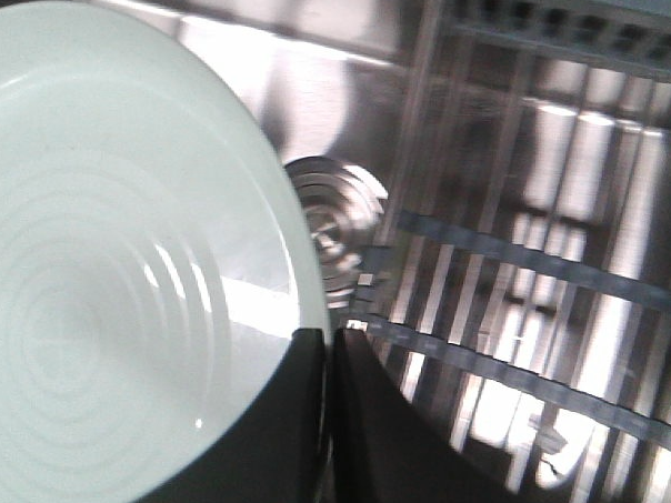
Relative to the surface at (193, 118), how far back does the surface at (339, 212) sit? About 11.4 inches further away.
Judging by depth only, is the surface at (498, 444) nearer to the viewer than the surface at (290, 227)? no
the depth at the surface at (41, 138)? It's 6.8 inches away.
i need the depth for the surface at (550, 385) That's 12.6 inches.
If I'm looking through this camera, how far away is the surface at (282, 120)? Maybe 18.0 inches.
